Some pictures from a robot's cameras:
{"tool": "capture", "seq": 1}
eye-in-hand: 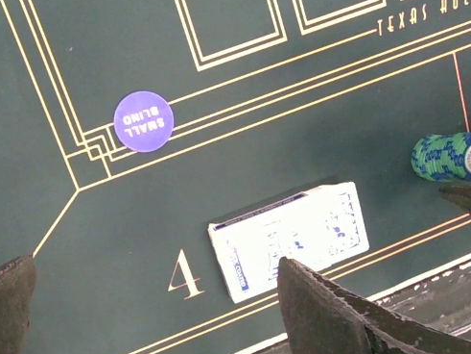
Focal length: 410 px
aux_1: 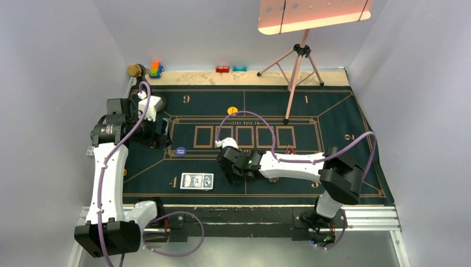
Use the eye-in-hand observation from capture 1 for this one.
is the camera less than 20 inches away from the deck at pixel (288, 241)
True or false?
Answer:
True
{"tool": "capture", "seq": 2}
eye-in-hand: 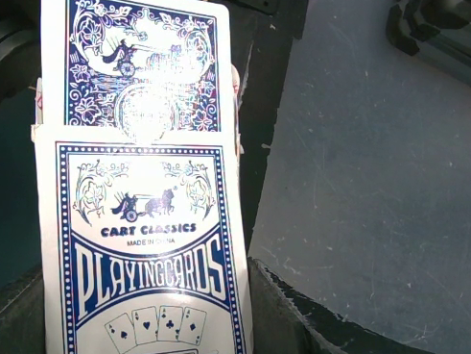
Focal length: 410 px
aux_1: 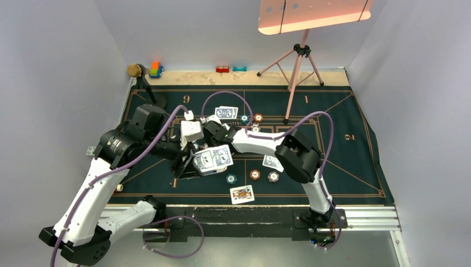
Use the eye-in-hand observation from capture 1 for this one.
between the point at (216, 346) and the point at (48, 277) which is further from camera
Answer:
The point at (216, 346)
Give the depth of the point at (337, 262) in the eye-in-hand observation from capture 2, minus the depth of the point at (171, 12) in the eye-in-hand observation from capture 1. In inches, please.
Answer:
7.3 inches
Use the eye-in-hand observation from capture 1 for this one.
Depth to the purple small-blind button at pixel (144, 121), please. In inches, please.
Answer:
12.7 inches
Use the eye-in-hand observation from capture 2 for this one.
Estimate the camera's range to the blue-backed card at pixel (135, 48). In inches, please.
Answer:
5.1 inches
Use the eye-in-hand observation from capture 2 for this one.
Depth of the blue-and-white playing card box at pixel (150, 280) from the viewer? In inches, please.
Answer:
4.6 inches
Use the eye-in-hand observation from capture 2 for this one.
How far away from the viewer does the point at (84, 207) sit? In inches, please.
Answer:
4.4 inches
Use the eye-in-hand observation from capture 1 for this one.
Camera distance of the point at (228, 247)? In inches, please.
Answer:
13.3 inches
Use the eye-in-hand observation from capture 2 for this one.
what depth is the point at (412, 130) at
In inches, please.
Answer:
23.1 inches
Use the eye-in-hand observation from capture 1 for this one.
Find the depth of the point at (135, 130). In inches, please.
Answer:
12.6 inches
